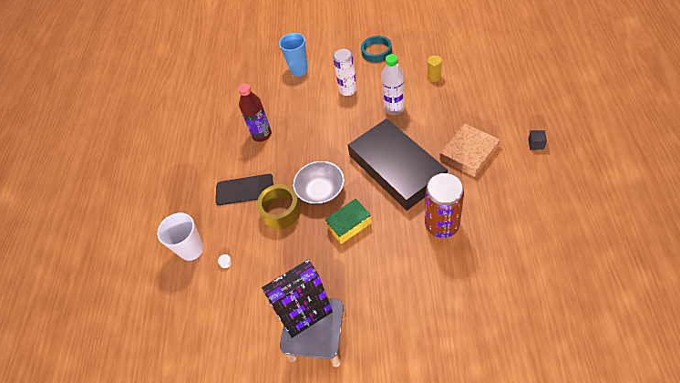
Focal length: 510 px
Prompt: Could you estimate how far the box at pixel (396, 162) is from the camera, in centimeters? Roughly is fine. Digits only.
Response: 125

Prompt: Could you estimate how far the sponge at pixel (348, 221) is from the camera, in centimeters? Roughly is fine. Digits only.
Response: 118

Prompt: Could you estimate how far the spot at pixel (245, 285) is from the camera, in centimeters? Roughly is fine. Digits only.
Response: 117

